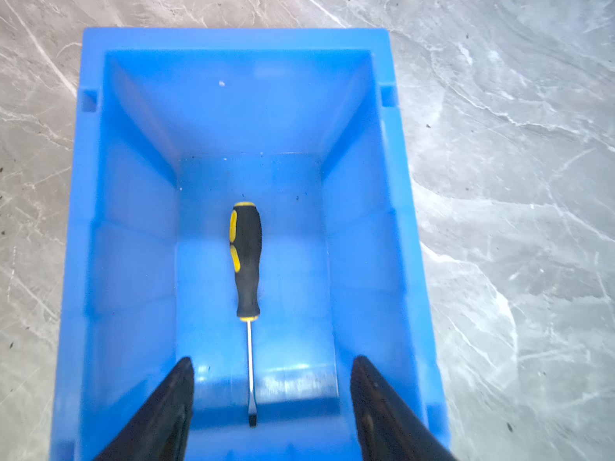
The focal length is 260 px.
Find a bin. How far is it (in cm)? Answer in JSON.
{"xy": [219, 118], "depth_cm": 18.1}
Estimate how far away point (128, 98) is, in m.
0.144
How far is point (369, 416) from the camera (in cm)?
8.1
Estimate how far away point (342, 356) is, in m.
0.197
